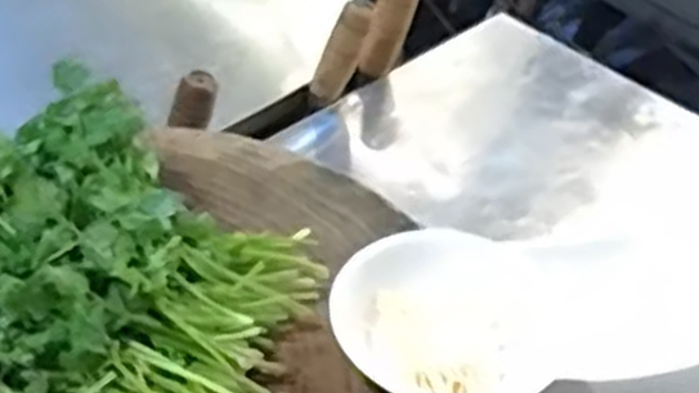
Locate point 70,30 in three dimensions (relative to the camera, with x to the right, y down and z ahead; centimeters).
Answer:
(-27.3, -16.4, 92.9)

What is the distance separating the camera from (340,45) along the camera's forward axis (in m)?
0.850

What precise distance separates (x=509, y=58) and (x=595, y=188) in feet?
0.551

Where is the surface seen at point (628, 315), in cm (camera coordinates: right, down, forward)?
(20.0, 8.8, 75.8)

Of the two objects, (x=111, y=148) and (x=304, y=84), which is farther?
(x=304, y=84)

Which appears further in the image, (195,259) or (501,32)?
(501,32)

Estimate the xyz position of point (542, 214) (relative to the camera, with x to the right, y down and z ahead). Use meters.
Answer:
(0.150, 0.016, 0.816)

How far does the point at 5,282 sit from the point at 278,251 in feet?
0.561

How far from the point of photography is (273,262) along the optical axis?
57.1 cm

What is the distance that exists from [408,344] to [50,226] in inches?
8.49

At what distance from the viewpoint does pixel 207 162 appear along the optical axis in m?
0.666

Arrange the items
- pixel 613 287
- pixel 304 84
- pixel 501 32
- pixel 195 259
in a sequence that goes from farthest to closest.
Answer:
pixel 501 32 > pixel 304 84 > pixel 613 287 > pixel 195 259

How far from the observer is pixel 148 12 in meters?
0.940

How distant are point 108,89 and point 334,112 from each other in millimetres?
369

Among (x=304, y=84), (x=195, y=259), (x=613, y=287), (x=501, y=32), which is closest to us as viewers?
(x=195, y=259)

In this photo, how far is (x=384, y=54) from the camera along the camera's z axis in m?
0.886

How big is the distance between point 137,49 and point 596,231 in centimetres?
43.5

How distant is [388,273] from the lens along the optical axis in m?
0.572

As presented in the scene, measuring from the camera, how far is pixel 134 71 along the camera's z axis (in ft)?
2.898

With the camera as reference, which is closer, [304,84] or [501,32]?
[304,84]

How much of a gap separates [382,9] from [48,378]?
509mm

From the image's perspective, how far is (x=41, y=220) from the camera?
51.5 cm

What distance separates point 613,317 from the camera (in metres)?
0.746
